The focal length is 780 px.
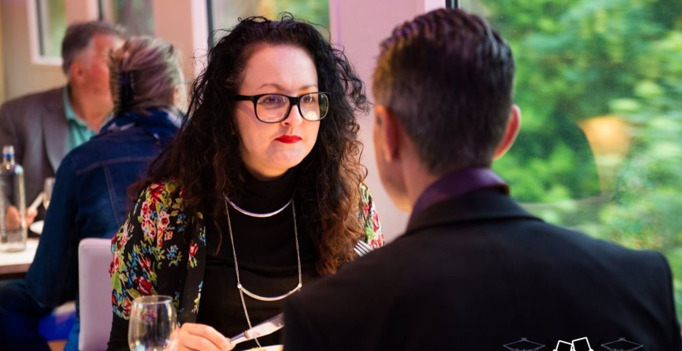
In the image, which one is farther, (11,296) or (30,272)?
(11,296)

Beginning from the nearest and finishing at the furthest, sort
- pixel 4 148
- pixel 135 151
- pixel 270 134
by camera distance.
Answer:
pixel 270 134, pixel 135 151, pixel 4 148

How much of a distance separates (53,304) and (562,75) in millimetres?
1911

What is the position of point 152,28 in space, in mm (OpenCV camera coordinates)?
(-1229, -956, 5059)

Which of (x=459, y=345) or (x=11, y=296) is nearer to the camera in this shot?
(x=459, y=345)

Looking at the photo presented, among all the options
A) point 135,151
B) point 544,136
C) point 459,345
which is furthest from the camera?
point 135,151

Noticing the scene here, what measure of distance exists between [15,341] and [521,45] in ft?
7.60

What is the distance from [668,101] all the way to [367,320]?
4.35 feet

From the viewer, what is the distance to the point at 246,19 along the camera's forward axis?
2020mm

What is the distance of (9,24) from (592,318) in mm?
7654

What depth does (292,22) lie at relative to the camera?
6.61 feet

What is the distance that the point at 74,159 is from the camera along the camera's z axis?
8.77ft

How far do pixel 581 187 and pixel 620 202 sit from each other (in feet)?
0.44

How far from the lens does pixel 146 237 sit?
1879 millimetres

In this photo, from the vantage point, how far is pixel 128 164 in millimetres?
2727

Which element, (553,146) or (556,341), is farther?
(553,146)

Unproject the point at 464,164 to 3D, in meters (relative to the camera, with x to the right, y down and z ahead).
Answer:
(0.14, -0.01, 0.89)

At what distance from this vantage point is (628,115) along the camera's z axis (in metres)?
1.96

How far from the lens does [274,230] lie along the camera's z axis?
1.99m

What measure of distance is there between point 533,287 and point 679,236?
120cm

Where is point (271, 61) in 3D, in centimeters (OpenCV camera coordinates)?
(-17, -28, 190)

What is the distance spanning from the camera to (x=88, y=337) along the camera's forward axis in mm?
2305

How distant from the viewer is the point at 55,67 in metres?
6.80
